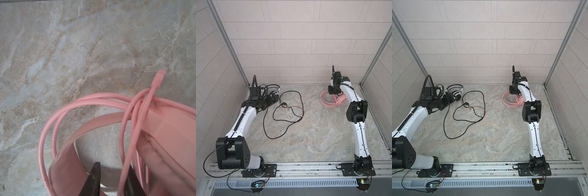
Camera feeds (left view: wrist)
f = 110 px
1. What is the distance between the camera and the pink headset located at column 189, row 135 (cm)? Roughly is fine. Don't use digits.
seven centimetres
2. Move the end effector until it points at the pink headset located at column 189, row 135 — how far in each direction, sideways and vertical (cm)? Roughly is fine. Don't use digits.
right by five centimetres; up by four centimetres
